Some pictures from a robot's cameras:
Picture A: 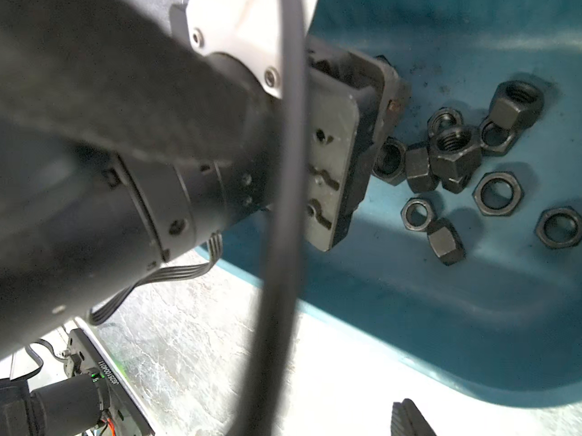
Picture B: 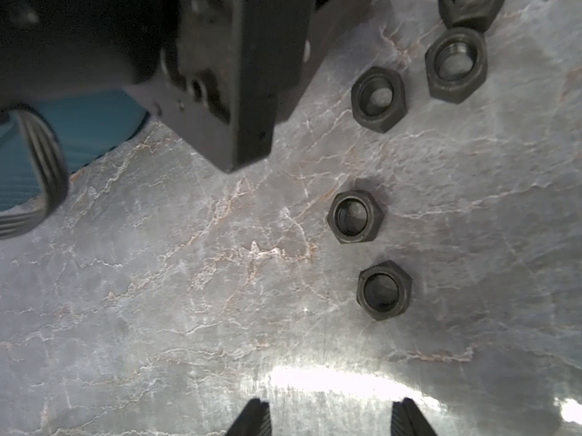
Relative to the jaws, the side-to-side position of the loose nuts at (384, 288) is 24 millimetres to the right.
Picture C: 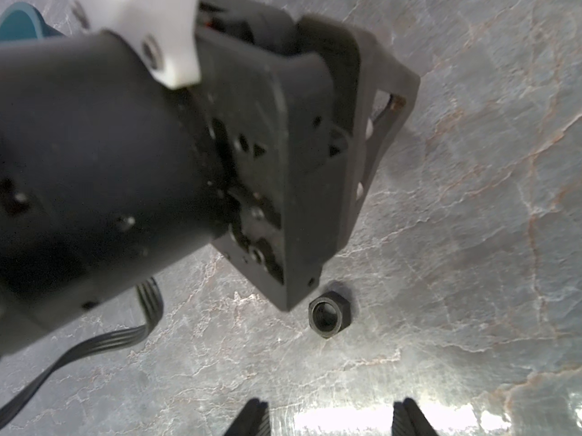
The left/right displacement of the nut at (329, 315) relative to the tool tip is 1 millimetre to the right.
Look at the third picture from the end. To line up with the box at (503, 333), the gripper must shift right.
